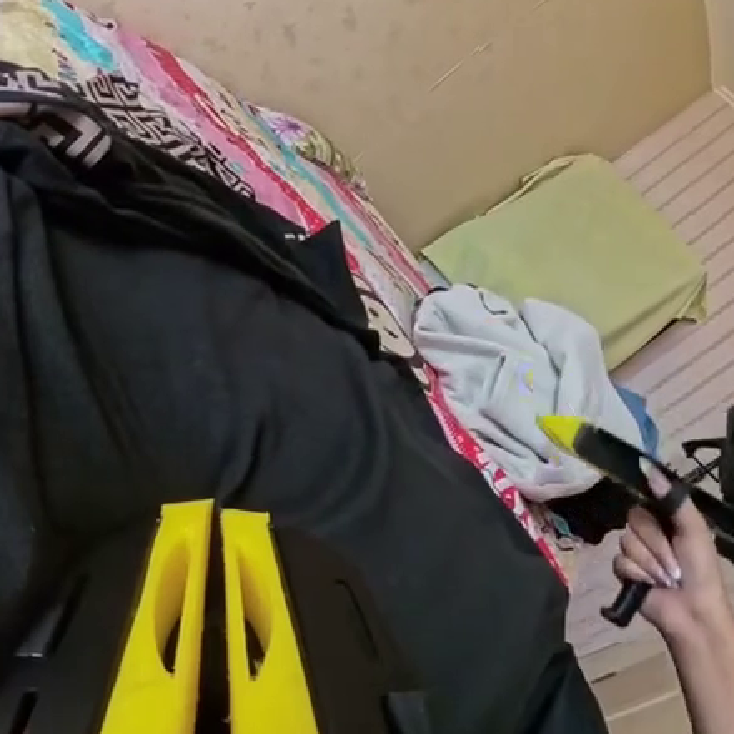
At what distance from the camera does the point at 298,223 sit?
62.3 cm

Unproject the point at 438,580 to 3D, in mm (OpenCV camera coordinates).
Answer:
(39, 98, 214)

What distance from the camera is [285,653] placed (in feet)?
0.24

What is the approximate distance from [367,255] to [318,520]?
712 mm

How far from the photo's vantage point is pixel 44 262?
140 millimetres

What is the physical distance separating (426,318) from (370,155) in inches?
53.16

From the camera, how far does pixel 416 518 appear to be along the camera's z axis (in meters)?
0.24

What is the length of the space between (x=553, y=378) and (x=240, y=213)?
42.3 cm

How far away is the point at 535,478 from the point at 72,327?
513 millimetres

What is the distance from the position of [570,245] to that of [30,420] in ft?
7.86

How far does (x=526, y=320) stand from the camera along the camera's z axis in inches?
30.33

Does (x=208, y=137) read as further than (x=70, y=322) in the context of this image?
Yes

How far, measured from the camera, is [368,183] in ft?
6.05

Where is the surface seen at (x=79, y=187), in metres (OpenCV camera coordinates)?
(-0.120, -0.091, 0.186)

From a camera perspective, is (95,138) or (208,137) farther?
(208,137)

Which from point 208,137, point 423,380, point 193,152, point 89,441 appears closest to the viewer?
point 89,441

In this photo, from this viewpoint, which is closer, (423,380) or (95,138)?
(95,138)

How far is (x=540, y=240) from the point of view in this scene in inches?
87.60

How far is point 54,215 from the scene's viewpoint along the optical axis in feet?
0.59

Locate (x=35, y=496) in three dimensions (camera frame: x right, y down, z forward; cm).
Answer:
(-7.1, 2.5, 8.2)

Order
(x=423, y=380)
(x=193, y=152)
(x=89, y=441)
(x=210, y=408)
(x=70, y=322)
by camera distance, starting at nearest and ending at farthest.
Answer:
(x=89, y=441) → (x=70, y=322) → (x=210, y=408) → (x=193, y=152) → (x=423, y=380)

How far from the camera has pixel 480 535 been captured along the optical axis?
0.27 m

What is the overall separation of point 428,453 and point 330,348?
0.10 meters
